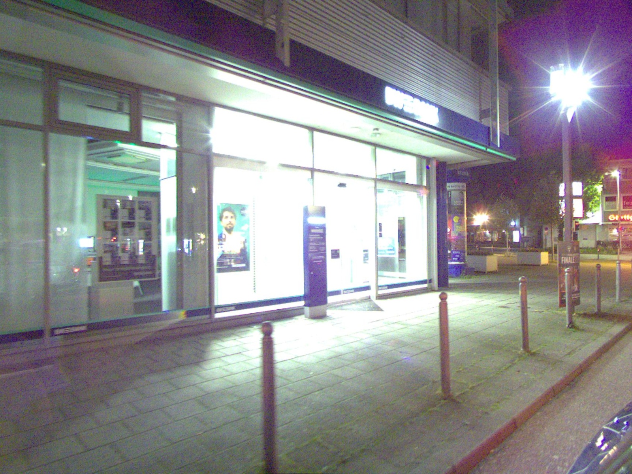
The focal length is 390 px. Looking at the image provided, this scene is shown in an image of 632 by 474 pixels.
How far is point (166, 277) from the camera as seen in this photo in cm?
689

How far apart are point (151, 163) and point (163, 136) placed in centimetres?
377

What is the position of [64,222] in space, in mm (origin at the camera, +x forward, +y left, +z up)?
(4974, 3270, 187)

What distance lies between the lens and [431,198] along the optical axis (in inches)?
422

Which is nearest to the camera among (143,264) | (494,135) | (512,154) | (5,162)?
(5,162)

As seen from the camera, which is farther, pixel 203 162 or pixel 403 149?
pixel 403 149

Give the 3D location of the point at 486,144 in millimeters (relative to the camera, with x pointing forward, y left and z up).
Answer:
(9430, -4033, 2103)

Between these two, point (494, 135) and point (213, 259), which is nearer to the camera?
point (213, 259)

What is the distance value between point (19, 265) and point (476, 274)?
14049mm

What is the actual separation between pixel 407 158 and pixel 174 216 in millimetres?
6758

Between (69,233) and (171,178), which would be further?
(171,178)

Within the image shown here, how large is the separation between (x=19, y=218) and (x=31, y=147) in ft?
3.40

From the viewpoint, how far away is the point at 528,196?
154 feet

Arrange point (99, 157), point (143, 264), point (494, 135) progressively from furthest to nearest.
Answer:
1. point (494, 135)
2. point (99, 157)
3. point (143, 264)

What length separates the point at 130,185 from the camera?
13.1 metres

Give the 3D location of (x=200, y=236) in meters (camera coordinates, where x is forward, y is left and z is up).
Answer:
(6.12, 1.82, 0.01)

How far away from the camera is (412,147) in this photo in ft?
31.6

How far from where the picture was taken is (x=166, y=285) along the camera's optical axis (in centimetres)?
688

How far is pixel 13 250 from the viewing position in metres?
4.78

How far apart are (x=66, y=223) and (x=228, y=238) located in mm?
2466

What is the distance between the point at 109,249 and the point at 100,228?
310 millimetres

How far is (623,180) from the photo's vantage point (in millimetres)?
46100

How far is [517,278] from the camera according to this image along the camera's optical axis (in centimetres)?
1367
